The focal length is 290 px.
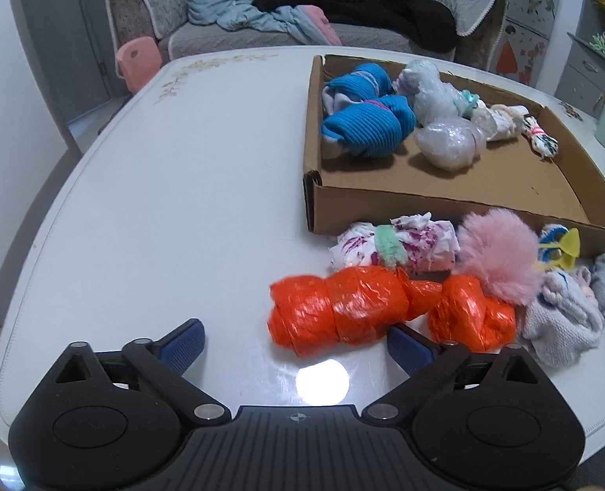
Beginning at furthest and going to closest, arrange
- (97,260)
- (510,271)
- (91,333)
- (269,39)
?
1. (269,39)
2. (97,260)
3. (91,333)
4. (510,271)

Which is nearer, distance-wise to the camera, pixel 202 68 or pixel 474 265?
pixel 474 265

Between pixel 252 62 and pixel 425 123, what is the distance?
1.021 feet

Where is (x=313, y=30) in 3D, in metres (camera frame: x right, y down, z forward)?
(0.044, -0.794, 0.873)

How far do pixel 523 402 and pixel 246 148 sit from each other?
27.9cm

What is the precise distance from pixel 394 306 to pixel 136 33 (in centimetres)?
132.1

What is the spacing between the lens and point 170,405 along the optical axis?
0.235 feet

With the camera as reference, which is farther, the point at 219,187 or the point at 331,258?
the point at 219,187

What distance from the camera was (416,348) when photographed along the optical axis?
0.12 metres

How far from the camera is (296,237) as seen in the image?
20.7 centimetres

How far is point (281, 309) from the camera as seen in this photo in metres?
0.15

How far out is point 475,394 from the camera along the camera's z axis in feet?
0.23

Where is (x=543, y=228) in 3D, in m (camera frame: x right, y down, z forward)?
(0.167, -0.014, 0.153)

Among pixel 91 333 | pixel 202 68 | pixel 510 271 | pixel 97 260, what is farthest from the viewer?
pixel 202 68

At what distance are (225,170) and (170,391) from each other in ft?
0.69

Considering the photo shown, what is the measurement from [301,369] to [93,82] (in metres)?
2.05

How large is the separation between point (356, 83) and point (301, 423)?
10.98 inches

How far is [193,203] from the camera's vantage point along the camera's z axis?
0.23 m

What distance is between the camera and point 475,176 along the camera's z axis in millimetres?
245

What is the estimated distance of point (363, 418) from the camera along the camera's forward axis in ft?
0.22

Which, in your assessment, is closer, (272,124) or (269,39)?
(272,124)

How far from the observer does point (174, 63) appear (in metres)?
0.46

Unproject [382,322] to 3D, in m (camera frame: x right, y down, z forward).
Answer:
(0.042, 0.040, 0.147)
